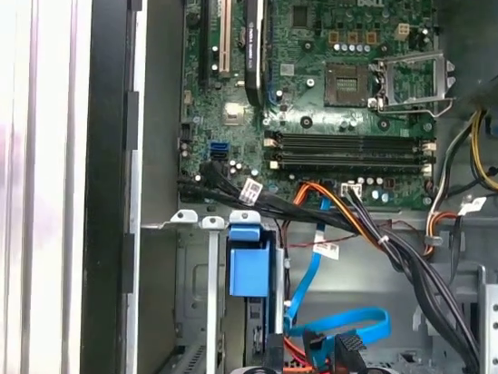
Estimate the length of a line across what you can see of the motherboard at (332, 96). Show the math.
Physical size ≈ 23.6 cm
Edges: (182, 91), (436, 101)
Size in the image = √((436 - 182)² + (101 - 91)²) = 254 px
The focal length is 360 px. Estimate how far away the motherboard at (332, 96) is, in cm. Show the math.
Depth = focal length · physical size / size in the image = 360 · 23.6 / 254 = 33.4 cm
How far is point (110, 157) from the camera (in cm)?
18.5
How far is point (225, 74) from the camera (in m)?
0.339
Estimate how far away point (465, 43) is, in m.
0.303
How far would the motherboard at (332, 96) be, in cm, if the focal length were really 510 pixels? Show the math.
Depth = focal length · physical size / size in the image = 510 · 23.6 / 254 = 47.4 cm
